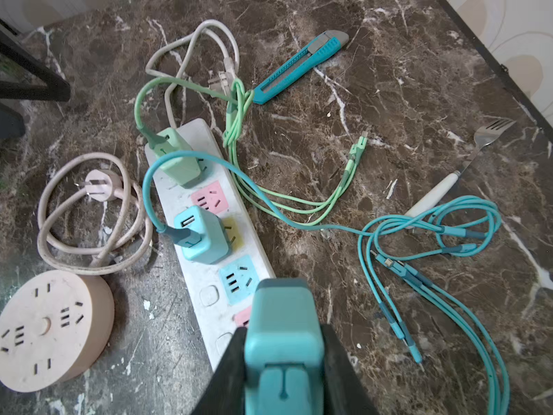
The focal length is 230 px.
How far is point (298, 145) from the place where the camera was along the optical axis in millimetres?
291

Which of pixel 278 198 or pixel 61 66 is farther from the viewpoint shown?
pixel 61 66

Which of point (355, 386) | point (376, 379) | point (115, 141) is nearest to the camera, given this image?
point (355, 386)

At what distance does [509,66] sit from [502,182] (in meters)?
0.177

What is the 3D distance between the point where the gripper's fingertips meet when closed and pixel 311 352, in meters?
0.024

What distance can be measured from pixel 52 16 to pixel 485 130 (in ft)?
2.470

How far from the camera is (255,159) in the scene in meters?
0.293

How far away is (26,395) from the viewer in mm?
245

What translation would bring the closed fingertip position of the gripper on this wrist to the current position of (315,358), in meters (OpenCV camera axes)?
(0.010, -0.005, -0.021)

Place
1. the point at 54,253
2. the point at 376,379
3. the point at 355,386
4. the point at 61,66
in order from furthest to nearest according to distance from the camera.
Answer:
the point at 61,66
the point at 54,253
the point at 376,379
the point at 355,386

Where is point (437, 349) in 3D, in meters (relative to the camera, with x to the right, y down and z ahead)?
(0.149, 0.123, 0.210)

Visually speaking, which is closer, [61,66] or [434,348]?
[434,348]

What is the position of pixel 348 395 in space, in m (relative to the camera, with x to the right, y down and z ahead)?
(0.019, 0.046, 0.060)

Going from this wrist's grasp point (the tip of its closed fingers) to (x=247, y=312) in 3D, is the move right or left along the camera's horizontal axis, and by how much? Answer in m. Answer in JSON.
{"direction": "left", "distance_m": 0.028}

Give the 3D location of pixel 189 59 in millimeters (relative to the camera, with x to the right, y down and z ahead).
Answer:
(-125, -201, 340)

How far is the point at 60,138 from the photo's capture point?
0.342 meters

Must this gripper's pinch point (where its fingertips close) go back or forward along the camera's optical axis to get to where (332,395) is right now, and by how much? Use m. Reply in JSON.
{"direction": "back", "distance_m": 0.029}

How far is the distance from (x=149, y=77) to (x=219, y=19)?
14.5cm

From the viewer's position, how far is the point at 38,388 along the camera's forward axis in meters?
0.217

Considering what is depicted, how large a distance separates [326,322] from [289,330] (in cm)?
17.3

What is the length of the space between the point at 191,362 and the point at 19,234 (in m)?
0.272

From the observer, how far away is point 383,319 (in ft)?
0.733

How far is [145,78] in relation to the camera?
1.173 feet

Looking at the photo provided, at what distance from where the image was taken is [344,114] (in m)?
0.296

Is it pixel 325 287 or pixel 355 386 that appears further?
pixel 325 287

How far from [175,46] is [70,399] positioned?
1.425 ft

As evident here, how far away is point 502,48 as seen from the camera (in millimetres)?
306
